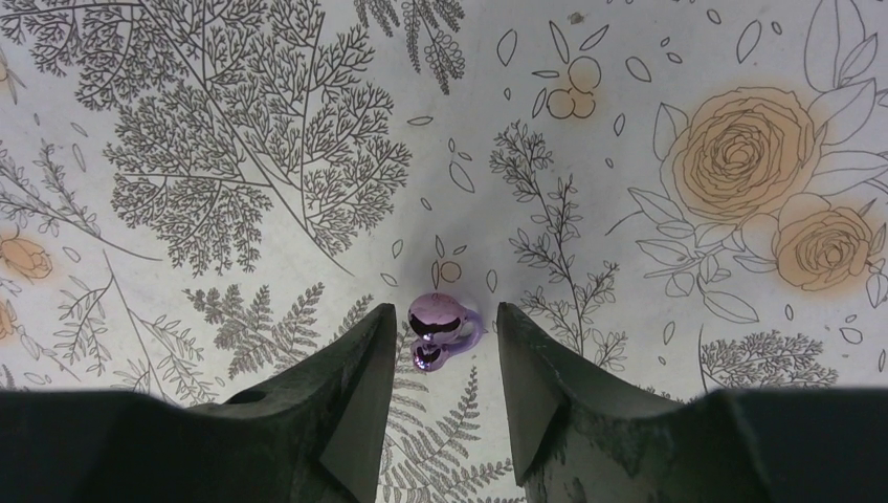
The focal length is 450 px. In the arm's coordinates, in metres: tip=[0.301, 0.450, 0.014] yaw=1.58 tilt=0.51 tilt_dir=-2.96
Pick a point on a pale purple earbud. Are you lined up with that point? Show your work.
Pale purple earbud: pixel (438, 325)
Going straight down, the gripper lands at: (447, 304)
Gap right in the image ≈ -0.003 m
Gap up in the image ≈ -0.007 m
Image right, in the arm's axes = (cos(yaw), sin(yaw)) = (cos(1.58), sin(1.58)) = (-0.009, 1.000)
Image up, in the arm's axes = (-sin(yaw), cos(yaw)) = (-1.000, -0.009)
Move = gap right × image right + gap up × image up = -0.003 × (-0.009, 1.000) + (-0.007) × (-1.000, -0.009) = (0.007, -0.003) m
Goal = tip + move = (0.301, 0.450) + (0.007, -0.003) = (0.308, 0.447) m
Length of the move = √(0.007² + (-0.003)²) = 0.008 m
Lined up (within 0.02 m)? 0.008 < 0.02, so yes
